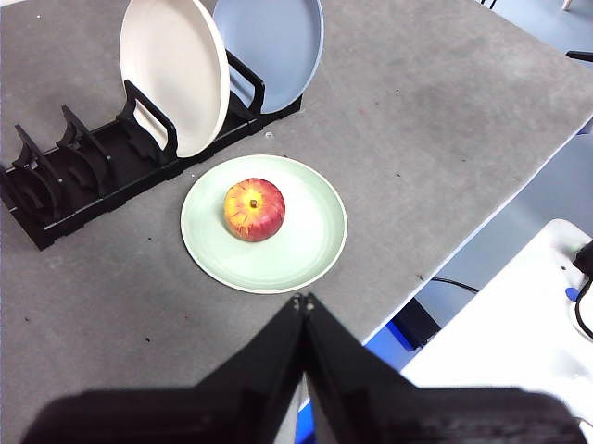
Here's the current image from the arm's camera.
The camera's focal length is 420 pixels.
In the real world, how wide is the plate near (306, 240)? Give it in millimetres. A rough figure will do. ~200 millimeters
